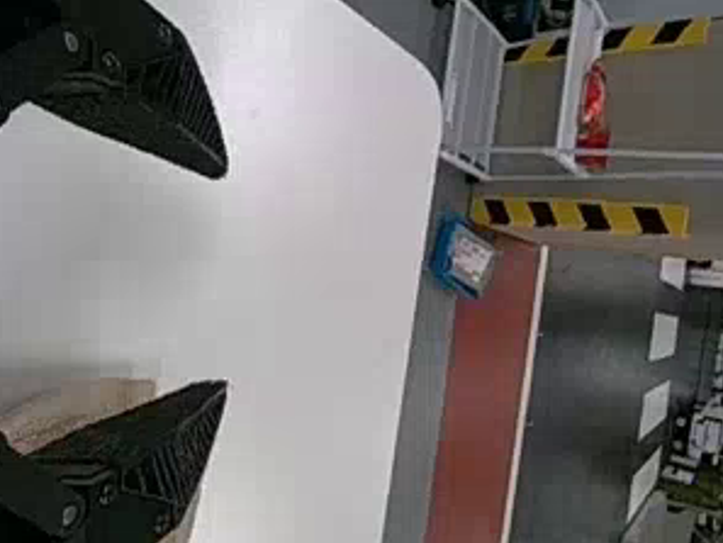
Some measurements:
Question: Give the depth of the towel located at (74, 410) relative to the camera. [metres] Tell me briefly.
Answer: Estimated at 0.25 m.

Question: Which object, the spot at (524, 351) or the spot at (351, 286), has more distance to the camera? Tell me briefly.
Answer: I'd go with the spot at (524, 351).

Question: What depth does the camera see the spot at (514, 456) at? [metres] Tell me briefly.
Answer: 2.83 m or so.

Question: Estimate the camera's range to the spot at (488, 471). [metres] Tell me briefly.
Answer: Roughly 2.59 m.

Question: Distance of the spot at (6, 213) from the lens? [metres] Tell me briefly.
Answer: 0.23 m.

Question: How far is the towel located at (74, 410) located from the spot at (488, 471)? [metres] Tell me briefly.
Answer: 2.65 m

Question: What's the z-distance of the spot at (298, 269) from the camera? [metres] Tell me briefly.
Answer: It's roughly 0.34 m from the lens.

